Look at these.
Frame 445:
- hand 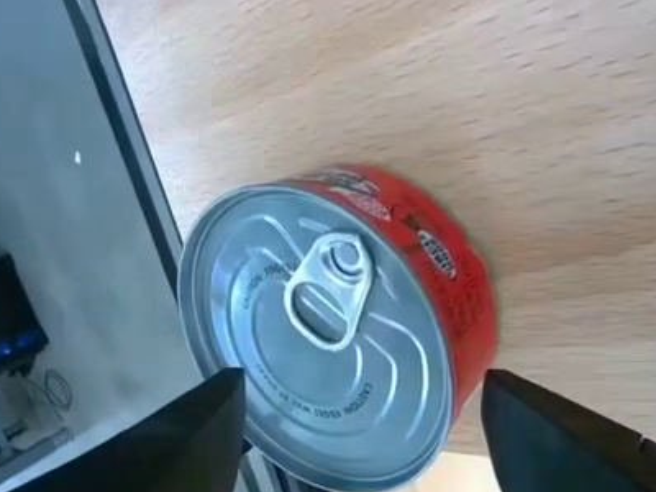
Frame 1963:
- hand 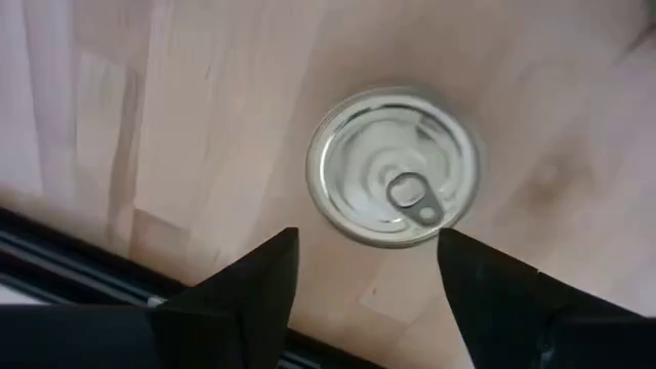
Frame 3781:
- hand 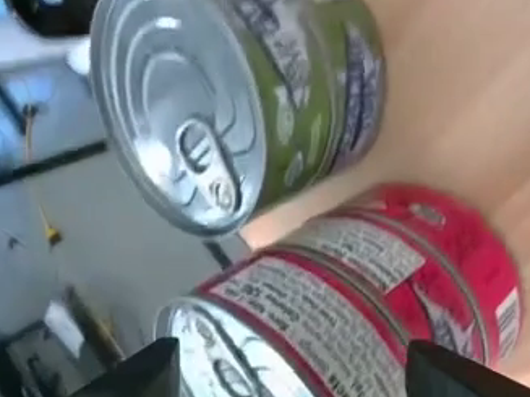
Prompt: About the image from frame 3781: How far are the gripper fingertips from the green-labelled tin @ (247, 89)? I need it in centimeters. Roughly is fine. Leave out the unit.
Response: 8

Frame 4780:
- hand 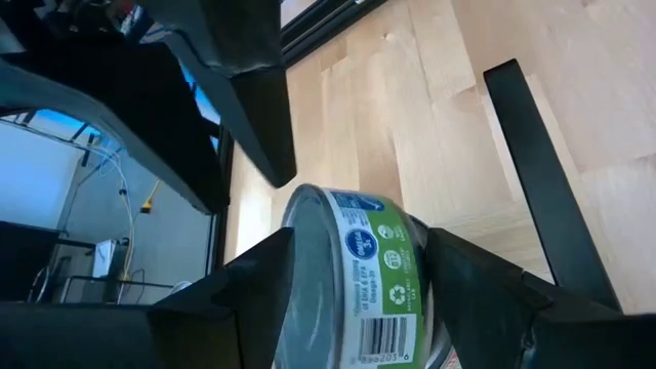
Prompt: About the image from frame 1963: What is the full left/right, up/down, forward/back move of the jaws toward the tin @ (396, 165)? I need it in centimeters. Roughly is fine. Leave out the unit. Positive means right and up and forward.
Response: (+2, +1, +6)

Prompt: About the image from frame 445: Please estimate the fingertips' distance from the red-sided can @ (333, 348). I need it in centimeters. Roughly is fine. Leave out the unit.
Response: 2

